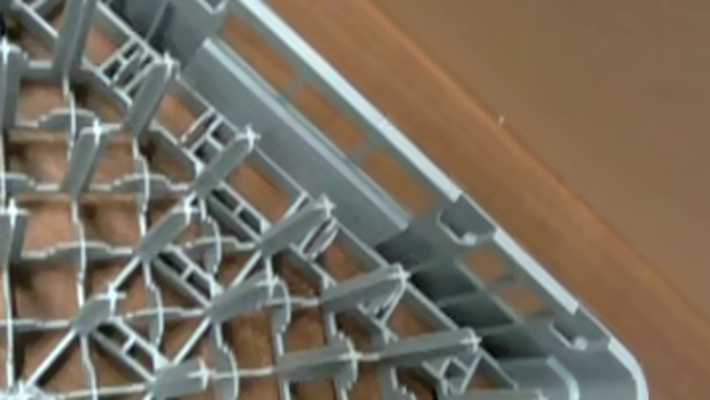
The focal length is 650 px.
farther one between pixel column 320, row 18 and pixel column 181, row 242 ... pixel column 320, row 18
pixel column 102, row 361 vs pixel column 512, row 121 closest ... pixel column 102, row 361
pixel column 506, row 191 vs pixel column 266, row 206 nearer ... pixel column 266, row 206
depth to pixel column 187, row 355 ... 35.1 centimeters
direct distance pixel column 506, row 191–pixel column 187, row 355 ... 29.5 centimeters
